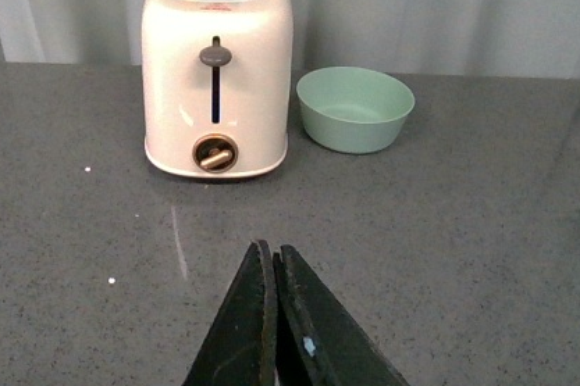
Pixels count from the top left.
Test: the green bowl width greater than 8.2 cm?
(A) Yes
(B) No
A
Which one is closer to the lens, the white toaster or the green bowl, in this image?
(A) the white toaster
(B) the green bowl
A
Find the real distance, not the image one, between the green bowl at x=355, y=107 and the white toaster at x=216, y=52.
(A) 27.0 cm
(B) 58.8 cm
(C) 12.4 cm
A
